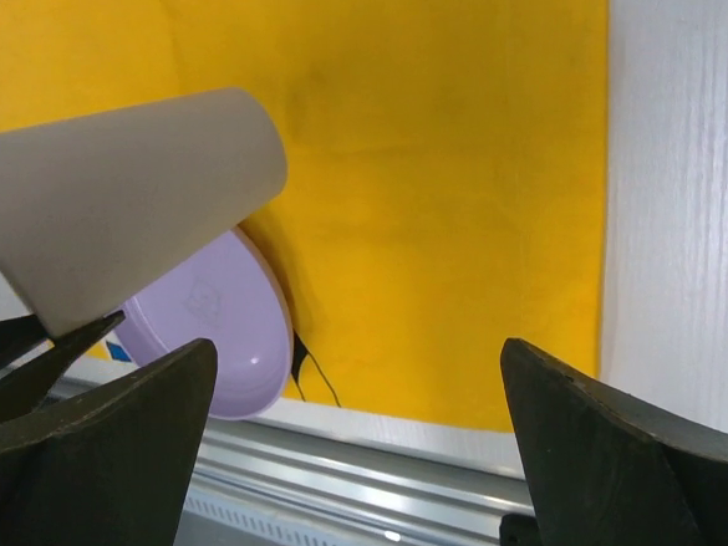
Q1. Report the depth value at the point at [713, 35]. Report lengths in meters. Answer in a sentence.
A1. The camera sees the point at [713, 35] at a depth of 0.197 m.

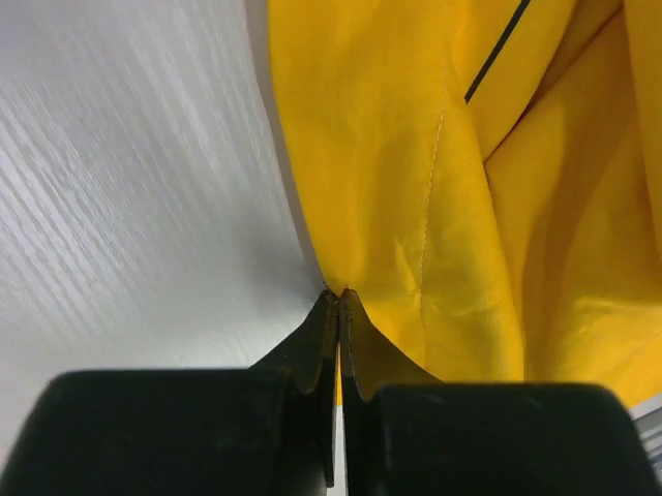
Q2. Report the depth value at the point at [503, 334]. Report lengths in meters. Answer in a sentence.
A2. The camera sees the point at [503, 334] at a depth of 0.156 m.

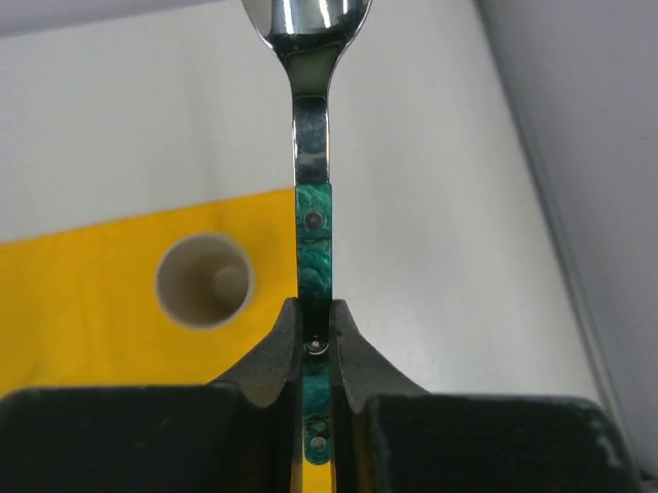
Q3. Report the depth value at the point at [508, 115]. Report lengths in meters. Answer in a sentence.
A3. The camera sees the point at [508, 115] at a depth of 0.548 m.

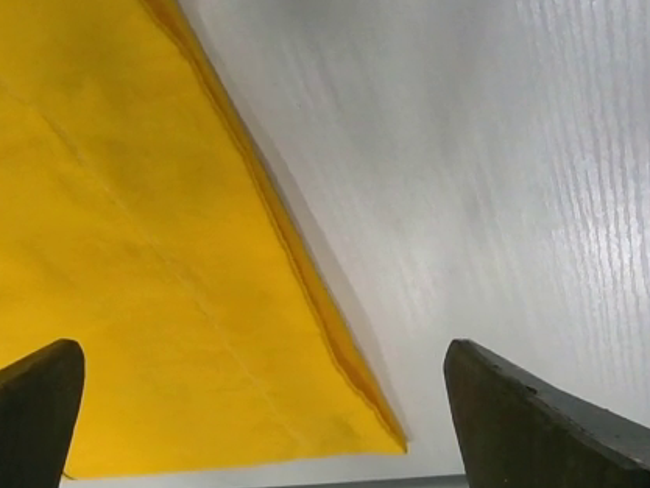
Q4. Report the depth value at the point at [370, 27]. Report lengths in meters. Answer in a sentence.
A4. The camera sees the point at [370, 27] at a depth of 0.131 m.

